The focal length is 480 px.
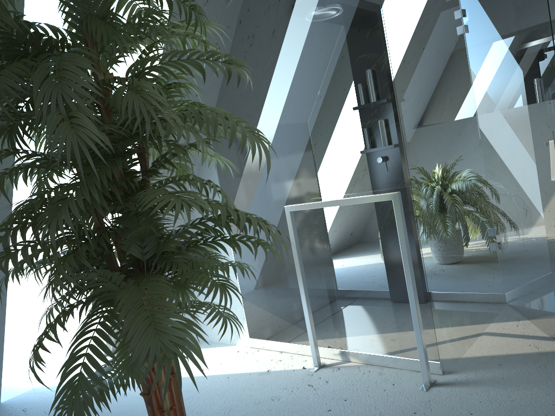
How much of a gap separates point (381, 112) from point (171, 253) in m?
1.22

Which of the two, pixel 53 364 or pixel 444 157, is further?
pixel 53 364

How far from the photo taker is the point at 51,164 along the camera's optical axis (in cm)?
129

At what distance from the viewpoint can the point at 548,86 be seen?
1.93 meters

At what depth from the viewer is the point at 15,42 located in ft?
4.32

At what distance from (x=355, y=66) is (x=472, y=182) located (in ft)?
4.00

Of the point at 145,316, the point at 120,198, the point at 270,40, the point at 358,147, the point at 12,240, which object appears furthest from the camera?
the point at 270,40

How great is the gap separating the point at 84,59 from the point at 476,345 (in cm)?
220

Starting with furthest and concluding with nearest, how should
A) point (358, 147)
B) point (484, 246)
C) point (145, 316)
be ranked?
point (484, 246) > point (358, 147) > point (145, 316)

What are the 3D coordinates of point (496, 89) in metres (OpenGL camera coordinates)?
(1.13, 0.61, -2.47)

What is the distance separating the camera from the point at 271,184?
2638 millimetres

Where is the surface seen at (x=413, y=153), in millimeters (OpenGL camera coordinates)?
(890, 356, -3140)

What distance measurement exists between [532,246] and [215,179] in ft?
5.77

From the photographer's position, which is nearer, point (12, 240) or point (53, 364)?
point (12, 240)

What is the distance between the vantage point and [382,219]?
7.34ft

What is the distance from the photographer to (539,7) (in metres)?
1.89

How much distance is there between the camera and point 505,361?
2.19m

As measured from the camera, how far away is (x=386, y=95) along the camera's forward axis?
2.12 meters

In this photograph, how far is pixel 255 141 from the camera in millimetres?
1237

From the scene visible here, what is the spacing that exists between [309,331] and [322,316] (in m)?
0.13

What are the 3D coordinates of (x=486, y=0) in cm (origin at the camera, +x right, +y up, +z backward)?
(105, 104, -240)

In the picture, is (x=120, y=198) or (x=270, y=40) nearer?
(x=120, y=198)

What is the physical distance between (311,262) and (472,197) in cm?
114
